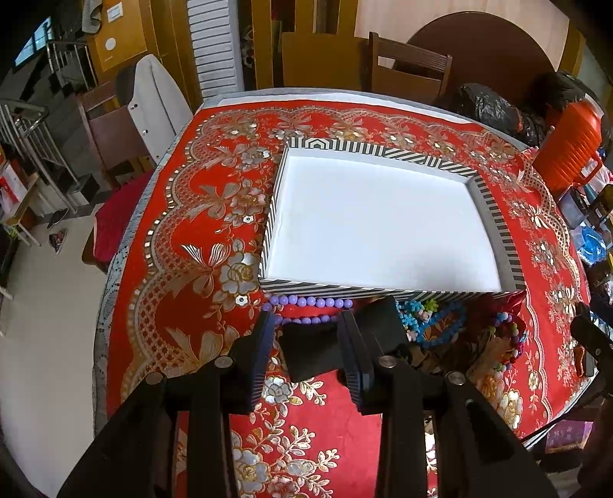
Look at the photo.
<question>Give the depth of the spot at 255,221 relative to the camera. No need to be exact. Say it as you would aloud.</question>
<answer>twenty-eight centimetres</answer>
<question>Give the depth of the spot at 208,90 relative to the camera. No need to be exact. Say it as you would aloud.</question>
<answer>eighty-four centimetres</answer>
<question>Give the depth of the spot at 410,179 relative to the camera. No need to be exact. Say it as you would aloud.</question>
<answer>thirty-three centimetres</answer>
<question>Give the depth of the black fabric bow seen at 326,344 relative to the camera. No need to be exact. Say it as you would aloud.</question>
<answer>nineteen centimetres</answer>
